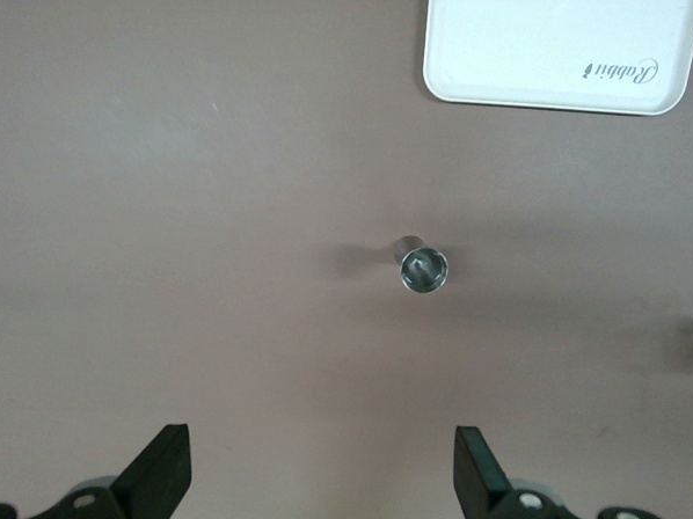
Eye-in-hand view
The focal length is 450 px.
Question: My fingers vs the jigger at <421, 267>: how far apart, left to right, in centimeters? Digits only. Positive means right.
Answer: 8.2

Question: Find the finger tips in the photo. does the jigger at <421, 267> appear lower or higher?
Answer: higher

